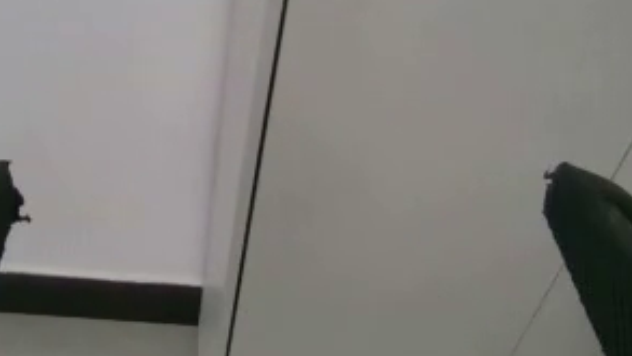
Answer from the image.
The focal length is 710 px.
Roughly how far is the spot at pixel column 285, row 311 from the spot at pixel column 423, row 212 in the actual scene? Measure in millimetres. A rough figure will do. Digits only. 111
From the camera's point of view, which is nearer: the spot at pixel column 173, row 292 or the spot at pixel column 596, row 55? spot at pixel column 596, row 55
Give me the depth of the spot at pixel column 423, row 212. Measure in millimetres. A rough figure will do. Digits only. 417
